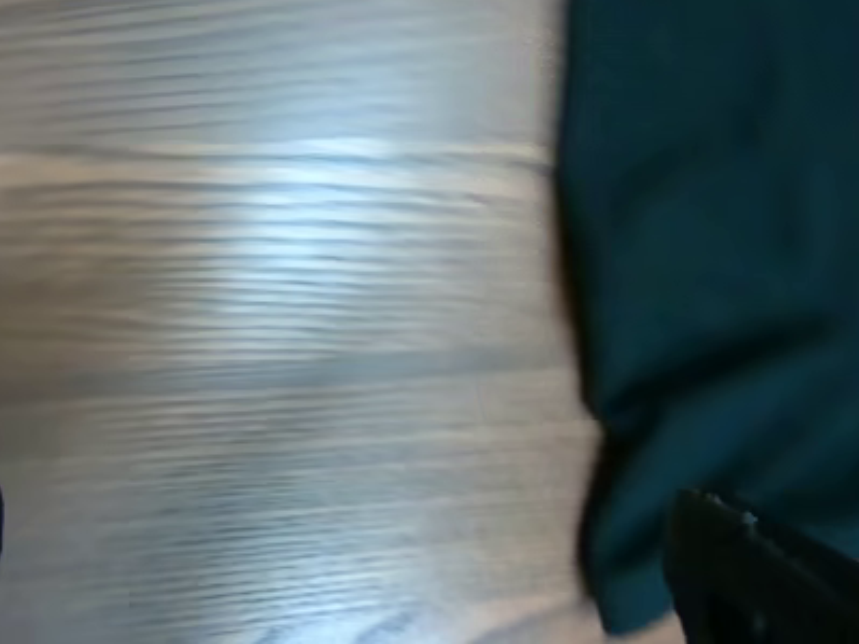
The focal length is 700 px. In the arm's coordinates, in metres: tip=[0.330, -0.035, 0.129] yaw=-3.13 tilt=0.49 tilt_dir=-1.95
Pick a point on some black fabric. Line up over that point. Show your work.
Black fabric: at (793, 134)
Going straight down, the gripper lands at: (251, 358)
Gap right in the picture ~ 0.204 m
Gap up in the picture ~ 0.081 m
Picture right, in the arm's axes = (cos(yaw), sin(yaw)) = (cos(-3.13), sin(-3.13)) = (-1.000, -0.012)
Picture up, in the arm's axes = (-sin(yaw), cos(yaw)) = (0.012, -1.000)
Move = gap right * picture right + gap up * picture up = 0.204 * (-1.000, -0.012) + 0.081 * (0.012, -1.000) = (-0.203, -0.083) m
Goal = tip + move = (0.330, -0.035) + (-0.203, -0.083) = (0.127, -0.118) m
Distance to move = sqrt((-0.203)**2 + (-0.083)**2) = 0.219 m
Lined up already (within 0.02 m)? 0.219 >= 0.02, so no
